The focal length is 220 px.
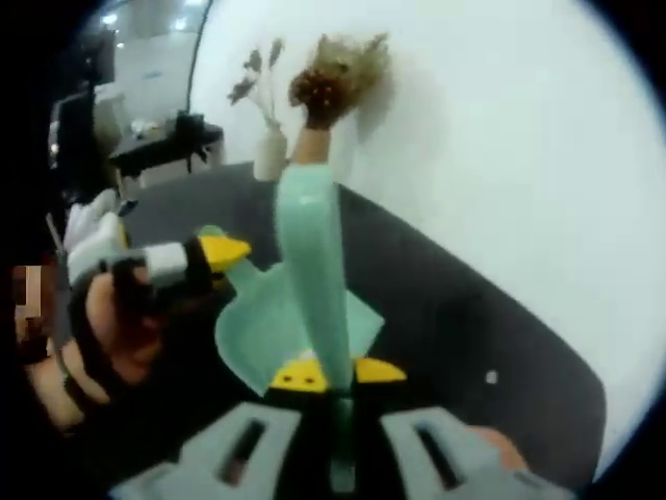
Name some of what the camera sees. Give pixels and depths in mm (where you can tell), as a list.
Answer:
- tan vase (309, 146): 365 mm
- dark tabletop (468, 313): 272 mm
- mint-green broom (312, 271)
- mint-green dustpan (255, 328): 172 mm

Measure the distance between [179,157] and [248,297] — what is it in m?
1.15

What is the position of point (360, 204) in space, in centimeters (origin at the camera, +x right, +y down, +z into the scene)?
(4.1, -10.1, 46.1)

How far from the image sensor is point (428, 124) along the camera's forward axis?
33.2 centimetres

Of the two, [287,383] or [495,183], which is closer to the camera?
[287,383]

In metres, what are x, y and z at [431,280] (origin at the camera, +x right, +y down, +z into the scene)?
(0.137, 0.044, 0.312)

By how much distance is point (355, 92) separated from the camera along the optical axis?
308 mm

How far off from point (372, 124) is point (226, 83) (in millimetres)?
991

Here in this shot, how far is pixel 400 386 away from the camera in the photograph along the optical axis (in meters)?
0.07

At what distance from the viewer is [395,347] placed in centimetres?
21.5

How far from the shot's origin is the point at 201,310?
0.642 ft

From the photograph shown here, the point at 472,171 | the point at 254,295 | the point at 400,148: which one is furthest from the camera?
the point at 400,148

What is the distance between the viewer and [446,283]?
31.5cm

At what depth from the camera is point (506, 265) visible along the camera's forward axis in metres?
0.32

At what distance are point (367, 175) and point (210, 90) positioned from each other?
4.502 feet

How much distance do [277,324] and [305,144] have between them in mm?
319

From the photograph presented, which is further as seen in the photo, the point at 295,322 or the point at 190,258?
the point at 295,322

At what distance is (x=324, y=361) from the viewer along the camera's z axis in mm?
66
